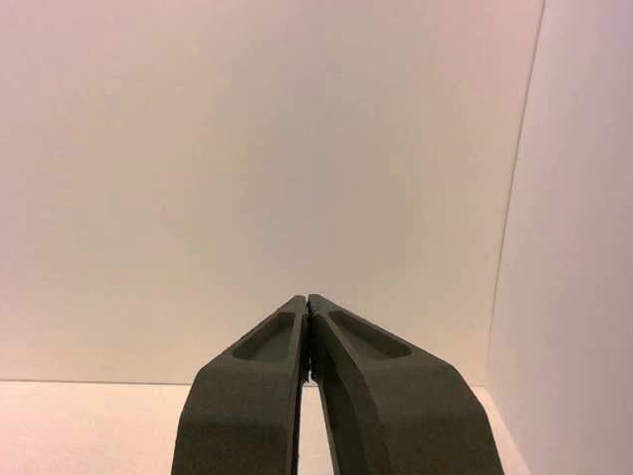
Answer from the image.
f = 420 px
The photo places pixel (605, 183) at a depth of 42.7 cm.
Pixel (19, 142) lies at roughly 53.0 cm from the camera.
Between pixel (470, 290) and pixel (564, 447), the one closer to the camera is pixel (564, 447).
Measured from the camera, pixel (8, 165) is 54.0 cm away.
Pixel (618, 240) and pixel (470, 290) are 22.2 cm apart.
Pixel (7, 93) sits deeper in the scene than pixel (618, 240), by 9.6 cm.
